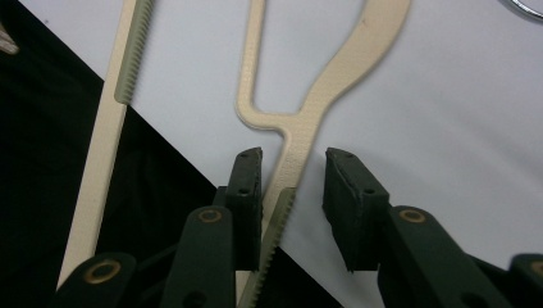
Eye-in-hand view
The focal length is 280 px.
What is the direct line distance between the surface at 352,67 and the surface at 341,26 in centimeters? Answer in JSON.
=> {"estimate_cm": 2.1}
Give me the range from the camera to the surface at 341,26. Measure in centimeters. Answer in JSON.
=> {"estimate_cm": 12.1}
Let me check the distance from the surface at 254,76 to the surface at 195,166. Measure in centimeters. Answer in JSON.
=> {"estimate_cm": 4.5}
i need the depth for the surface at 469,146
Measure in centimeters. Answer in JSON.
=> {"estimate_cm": 10.9}
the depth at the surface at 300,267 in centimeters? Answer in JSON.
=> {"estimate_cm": 10.7}
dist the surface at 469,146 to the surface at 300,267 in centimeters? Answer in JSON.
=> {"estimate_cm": 8.1}
